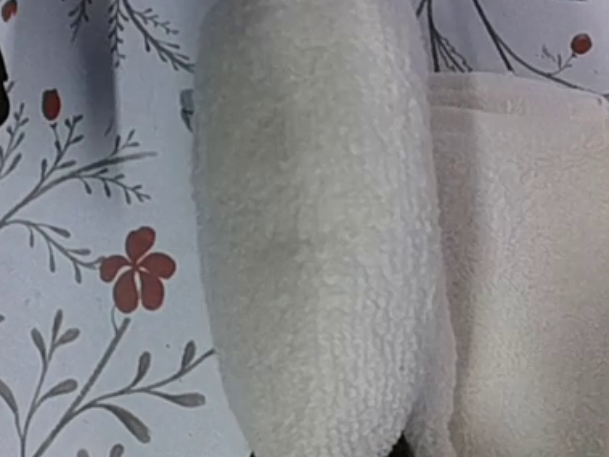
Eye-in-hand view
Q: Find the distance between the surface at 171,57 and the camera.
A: Around 13.3 centimetres
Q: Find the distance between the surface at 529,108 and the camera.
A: Around 11.1 centimetres
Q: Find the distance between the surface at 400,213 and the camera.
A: Around 7.5 centimetres
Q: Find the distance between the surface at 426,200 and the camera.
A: Around 7.8 centimetres
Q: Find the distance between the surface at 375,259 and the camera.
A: Around 7.4 centimetres
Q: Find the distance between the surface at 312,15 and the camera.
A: Around 8.0 centimetres
